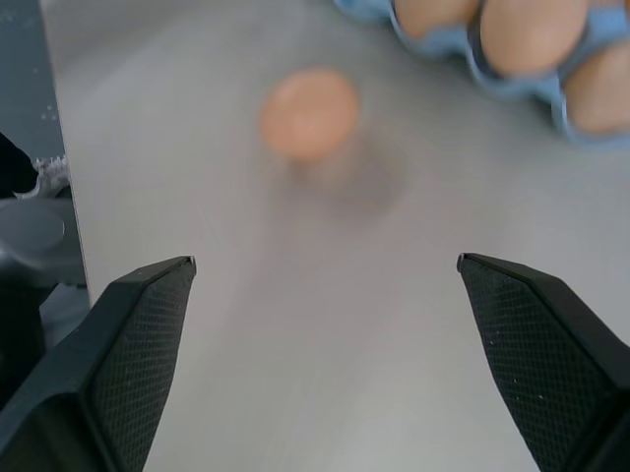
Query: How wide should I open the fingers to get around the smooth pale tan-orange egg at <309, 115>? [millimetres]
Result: The width of the smooth pale tan-orange egg at <309, 115> is 52 mm.
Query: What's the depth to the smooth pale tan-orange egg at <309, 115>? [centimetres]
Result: The smooth pale tan-orange egg at <309, 115> lies at roughly 19.2 cm from the camera.
